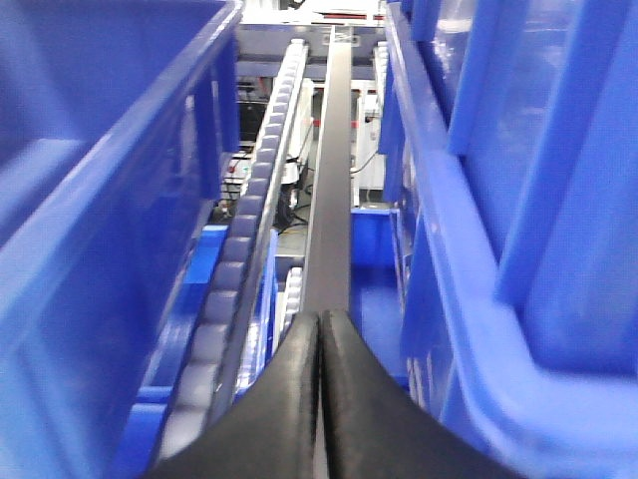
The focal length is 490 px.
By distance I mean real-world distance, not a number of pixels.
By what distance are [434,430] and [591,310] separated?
0.072m

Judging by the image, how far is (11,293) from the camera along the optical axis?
6.64 inches

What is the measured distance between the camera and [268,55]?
1016mm

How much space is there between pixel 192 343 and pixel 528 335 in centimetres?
27.9

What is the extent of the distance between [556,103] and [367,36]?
37.20 inches

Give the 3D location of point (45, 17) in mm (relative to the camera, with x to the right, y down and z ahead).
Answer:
(-282, -212, 512)

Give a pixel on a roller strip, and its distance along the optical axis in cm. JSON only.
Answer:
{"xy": [240, 270], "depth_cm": 42.4}

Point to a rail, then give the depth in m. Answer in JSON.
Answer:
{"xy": [331, 200], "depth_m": 0.504}

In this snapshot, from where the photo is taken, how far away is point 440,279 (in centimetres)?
17.3

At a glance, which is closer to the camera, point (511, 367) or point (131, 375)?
point (511, 367)

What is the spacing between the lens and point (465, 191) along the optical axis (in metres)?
0.208

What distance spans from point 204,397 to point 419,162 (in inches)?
8.25

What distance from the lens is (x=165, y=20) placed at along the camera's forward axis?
508mm

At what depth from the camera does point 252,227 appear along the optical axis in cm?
47.9

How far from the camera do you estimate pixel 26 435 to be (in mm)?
202

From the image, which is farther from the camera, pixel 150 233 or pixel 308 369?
pixel 150 233

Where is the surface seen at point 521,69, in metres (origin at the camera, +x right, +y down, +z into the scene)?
(0.071, -0.054, 0.175)

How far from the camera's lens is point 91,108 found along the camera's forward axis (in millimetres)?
566

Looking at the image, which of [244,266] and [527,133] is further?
[244,266]
